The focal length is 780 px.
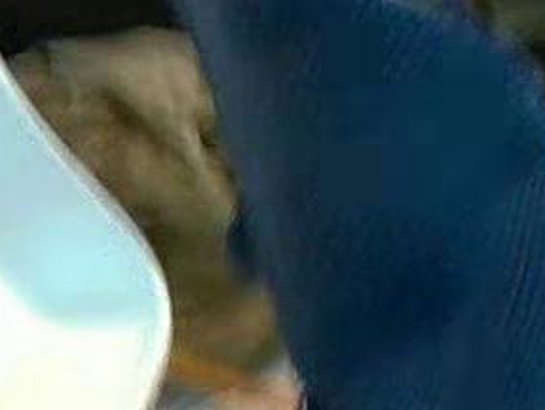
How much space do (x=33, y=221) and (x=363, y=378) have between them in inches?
36.15

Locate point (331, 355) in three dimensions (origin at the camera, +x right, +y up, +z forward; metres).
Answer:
(0.006, -0.017, 0.083)

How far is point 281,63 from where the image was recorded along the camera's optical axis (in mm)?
89

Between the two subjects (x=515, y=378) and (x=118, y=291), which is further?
(x=118, y=291)

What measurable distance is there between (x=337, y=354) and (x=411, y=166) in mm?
22

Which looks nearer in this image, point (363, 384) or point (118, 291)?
point (363, 384)

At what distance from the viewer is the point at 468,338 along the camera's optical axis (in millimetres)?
77

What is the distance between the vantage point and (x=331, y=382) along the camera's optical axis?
82 mm

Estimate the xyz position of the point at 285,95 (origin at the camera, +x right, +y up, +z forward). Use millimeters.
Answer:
(2, 12, 89)

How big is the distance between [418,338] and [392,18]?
0.034m

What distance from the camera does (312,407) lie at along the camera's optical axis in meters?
0.082

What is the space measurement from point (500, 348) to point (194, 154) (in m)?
1.001

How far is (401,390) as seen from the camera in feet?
0.255

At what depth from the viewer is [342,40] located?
0.084 m

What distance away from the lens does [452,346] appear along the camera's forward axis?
0.077 metres

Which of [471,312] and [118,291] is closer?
[471,312]

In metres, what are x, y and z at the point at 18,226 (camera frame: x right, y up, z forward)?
(-0.312, -0.029, 0.970)

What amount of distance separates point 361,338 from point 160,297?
33.05 inches

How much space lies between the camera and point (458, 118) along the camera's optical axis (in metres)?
0.081

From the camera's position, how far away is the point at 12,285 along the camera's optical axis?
1.037 metres

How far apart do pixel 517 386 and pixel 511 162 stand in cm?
2.3
